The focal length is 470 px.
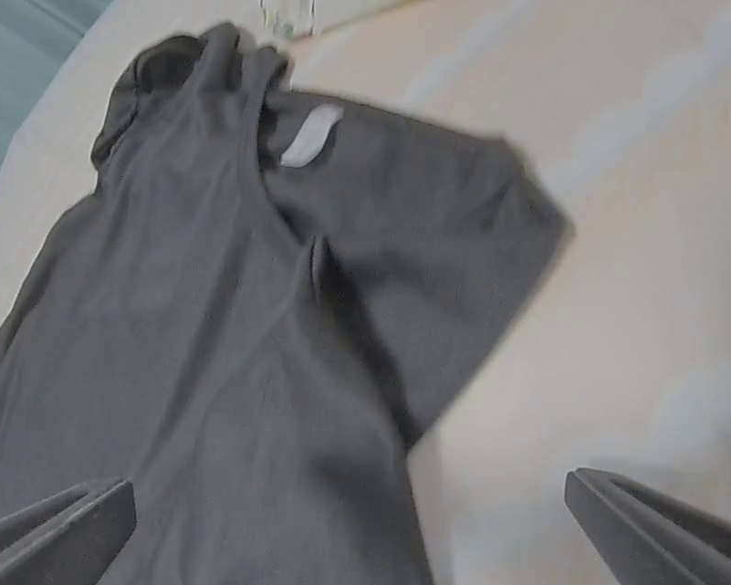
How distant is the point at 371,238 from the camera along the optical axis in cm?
16.8

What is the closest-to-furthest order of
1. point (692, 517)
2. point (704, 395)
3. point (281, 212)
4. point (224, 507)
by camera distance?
point (692, 517)
point (704, 395)
point (224, 507)
point (281, 212)

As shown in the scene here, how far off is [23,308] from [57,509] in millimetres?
395

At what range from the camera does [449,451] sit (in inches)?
5.00

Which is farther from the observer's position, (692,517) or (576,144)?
(576,144)

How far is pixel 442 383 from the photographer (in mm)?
129

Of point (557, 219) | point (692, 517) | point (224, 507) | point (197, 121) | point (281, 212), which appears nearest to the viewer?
point (692, 517)

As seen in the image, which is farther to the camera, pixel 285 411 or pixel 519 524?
pixel 285 411

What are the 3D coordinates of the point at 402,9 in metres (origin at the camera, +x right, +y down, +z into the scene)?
(0.020, -0.138, 0.209)

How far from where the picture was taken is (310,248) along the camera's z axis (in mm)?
173

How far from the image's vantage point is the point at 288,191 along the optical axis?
0.654 ft

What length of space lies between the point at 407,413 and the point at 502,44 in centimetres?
13.9

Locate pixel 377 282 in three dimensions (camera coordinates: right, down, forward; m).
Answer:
(0.004, -0.003, 0.159)

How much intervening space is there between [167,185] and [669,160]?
248 mm

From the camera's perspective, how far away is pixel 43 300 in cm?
35.8

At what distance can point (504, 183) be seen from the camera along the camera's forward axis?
135 millimetres

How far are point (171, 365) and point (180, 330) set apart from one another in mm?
16

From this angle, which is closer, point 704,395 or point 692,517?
point 692,517

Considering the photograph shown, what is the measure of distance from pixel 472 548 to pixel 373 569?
1.02 inches

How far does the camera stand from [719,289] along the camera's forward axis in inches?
3.91

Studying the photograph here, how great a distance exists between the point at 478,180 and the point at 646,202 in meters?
0.05

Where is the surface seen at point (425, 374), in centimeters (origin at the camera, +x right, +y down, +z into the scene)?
(1.7, 2.3, 13.2)

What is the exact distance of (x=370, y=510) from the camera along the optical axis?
12.4 cm
